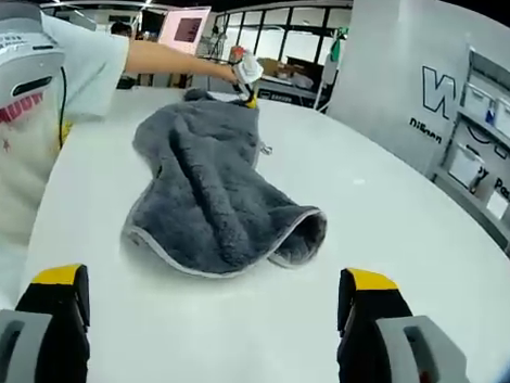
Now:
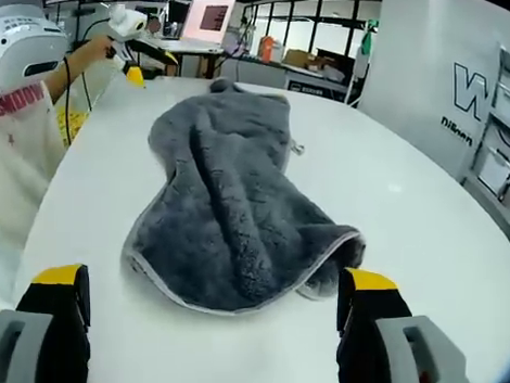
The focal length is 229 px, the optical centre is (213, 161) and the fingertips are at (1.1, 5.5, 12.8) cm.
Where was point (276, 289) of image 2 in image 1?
[253, 256]
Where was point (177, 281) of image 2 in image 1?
[171, 252]
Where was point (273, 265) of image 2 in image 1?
[250, 238]
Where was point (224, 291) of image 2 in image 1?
[211, 258]
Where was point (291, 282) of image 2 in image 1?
[265, 251]
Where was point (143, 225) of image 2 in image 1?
[138, 211]
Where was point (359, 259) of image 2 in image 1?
[322, 234]
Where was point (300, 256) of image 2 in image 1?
[271, 231]
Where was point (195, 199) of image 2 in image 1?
[180, 189]
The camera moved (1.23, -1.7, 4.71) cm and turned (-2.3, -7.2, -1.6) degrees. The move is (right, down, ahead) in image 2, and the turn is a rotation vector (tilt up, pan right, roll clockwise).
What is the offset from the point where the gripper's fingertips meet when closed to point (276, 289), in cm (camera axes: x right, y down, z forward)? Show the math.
Match in image 1: (253, 256)
Lens distortion: too large to triangulate
Depth ≈ 15.6 cm
Right of the camera ≈ 5.0 cm
Down from the camera ≈ 10.1 cm
From the fingertips = (right, down, depth) − fingertips = (5.0, 10.1, 15.6) − (1.1, 5.5, 12.8) = (3.9, 4.6, 2.8) cm
Between the fingers? no
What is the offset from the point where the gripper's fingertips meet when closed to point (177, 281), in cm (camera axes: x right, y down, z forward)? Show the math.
Match in image 1: (171, 252)
Lens distortion: too large to triangulate
Depth ≈ 16.1 cm
Right of the camera ≈ -2.8 cm
Down from the camera ≈ 9.5 cm
From the fingertips = (right, down, depth) − fingertips = (-2.8, 9.5, 16.1) − (1.1, 5.5, 12.8) = (-3.9, 4.0, 3.3) cm
Between the fingers? no
